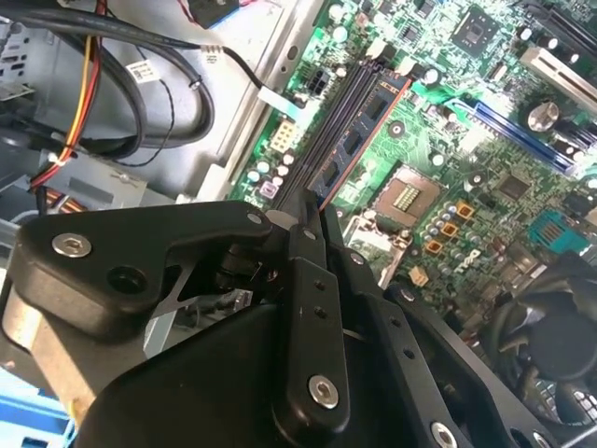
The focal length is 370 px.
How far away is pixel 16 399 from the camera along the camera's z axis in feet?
0.495

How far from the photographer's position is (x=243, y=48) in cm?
24.0

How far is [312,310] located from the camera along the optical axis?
0.081 m

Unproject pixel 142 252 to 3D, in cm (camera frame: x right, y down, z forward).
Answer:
(-3.2, 0.6, 7.6)

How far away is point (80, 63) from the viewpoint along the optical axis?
240 mm

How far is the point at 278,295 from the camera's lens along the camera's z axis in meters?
0.099

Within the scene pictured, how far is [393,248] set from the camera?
11.69 inches

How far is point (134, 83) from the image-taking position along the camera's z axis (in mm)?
222

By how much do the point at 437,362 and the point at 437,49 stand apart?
0.204m

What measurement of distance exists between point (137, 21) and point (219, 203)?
0.608ft

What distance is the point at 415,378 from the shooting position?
2.89 inches

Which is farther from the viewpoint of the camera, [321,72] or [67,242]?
[321,72]

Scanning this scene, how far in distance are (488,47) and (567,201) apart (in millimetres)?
139

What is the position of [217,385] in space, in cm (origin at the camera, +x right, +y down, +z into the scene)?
(-1.4, 2.8, 6.3)

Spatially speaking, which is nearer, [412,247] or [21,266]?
[21,266]

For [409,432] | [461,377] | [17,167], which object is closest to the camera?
[409,432]

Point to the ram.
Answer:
(359, 140)

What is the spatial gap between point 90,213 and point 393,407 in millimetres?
73
